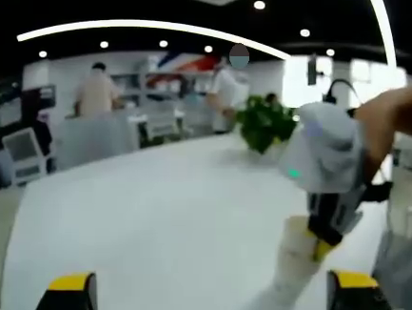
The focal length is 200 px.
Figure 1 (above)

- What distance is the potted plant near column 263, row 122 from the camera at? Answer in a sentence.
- The camera is separated from the potted plant near column 263, row 122 by 77.9 centimetres.
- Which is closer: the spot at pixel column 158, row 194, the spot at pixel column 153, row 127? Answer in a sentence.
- Comparing the spot at pixel column 158, row 194 with the spot at pixel column 153, row 127, the nearer to the camera is the spot at pixel column 158, row 194.
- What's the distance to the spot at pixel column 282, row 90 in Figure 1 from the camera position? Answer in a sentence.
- Measured from the camera, the spot at pixel column 282, row 90 in Figure 1 is 605.1 centimetres away.
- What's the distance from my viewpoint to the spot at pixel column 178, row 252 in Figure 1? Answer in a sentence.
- Seen from the camera, the spot at pixel column 178, row 252 in Figure 1 lies at a depth of 38.0 centimetres.
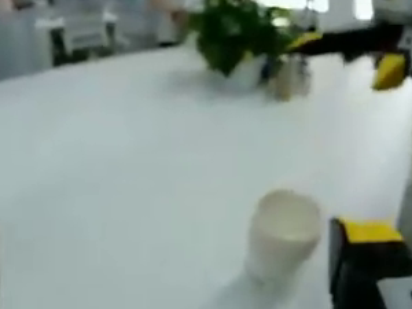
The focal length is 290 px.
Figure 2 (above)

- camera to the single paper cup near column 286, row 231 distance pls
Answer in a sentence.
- The estimated depth of the single paper cup near column 286, row 231 from the camera is 26.2 centimetres.
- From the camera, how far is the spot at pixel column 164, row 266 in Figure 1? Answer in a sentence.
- The camera sees the spot at pixel column 164, row 266 in Figure 1 at a depth of 34.1 centimetres.
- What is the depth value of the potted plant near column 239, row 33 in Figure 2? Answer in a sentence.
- The camera is separated from the potted plant near column 239, row 33 in Figure 2 by 74.9 centimetres.
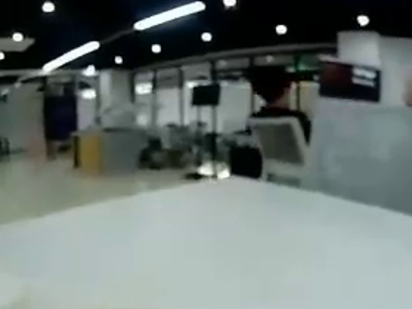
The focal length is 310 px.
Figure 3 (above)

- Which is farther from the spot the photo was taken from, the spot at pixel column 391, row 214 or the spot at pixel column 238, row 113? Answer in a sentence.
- Of the spot at pixel column 391, row 214 and the spot at pixel column 238, row 113, the one with the larger depth is the spot at pixel column 238, row 113.
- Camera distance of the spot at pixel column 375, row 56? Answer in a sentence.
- The distance from the camera to the spot at pixel column 375, row 56 is 419.6 centimetres.
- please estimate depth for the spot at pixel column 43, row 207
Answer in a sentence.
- The camera is separated from the spot at pixel column 43, row 207 by 335.4 centimetres.
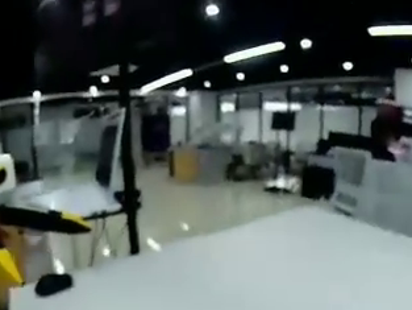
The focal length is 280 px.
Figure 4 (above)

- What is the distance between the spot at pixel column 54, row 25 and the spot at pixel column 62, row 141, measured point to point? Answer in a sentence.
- The distance from the spot at pixel column 54, row 25 to the spot at pixel column 62, row 141 is 627.5 centimetres.
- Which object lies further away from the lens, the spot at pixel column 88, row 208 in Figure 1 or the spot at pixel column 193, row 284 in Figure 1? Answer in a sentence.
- Of the spot at pixel column 88, row 208 in Figure 1 and the spot at pixel column 193, row 284 in Figure 1, the more distant from the viewpoint is the spot at pixel column 88, row 208 in Figure 1.
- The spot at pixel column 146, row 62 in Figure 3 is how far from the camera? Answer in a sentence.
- The scene depth at the spot at pixel column 146, row 62 in Figure 3 is 599.5 centimetres.
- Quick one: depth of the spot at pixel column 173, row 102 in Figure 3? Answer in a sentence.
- From the lens, the spot at pixel column 173, row 102 in Figure 3 is about 590.8 centimetres away.
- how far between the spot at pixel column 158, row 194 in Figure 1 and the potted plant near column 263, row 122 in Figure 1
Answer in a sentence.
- The distance of the spot at pixel column 158, row 194 in Figure 1 from the potted plant near column 263, row 122 in Figure 1 is about 48.2 centimetres.
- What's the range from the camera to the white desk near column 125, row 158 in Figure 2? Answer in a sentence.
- Relative to the camera, the white desk near column 125, row 158 in Figure 2 sits at a depth of 53.4 centimetres.
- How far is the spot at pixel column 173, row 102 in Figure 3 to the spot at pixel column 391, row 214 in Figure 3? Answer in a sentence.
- From the spot at pixel column 173, row 102 in Figure 3 to the spot at pixel column 391, row 214 in Figure 3 it is 547.7 centimetres.
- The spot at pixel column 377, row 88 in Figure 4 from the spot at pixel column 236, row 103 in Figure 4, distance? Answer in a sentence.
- distance from the spot at pixel column 377, row 88 in Figure 4 to the spot at pixel column 236, row 103 in Figure 4 is roughly 312.5 centimetres
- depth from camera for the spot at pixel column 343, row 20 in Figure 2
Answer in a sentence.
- The distance between the lens and the spot at pixel column 343, row 20 in Figure 2 is 481.2 centimetres.
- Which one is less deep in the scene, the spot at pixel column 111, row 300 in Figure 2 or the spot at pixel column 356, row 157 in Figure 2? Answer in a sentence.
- Weighing the spot at pixel column 111, row 300 in Figure 2 against the spot at pixel column 356, row 157 in Figure 2 for camera distance, the nearer is the spot at pixel column 111, row 300 in Figure 2.
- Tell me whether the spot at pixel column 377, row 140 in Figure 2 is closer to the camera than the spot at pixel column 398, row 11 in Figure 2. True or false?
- false
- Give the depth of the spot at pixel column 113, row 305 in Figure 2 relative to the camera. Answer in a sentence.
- Along the camera's viewing axis, the spot at pixel column 113, row 305 in Figure 2 is 27.9 centimetres out.
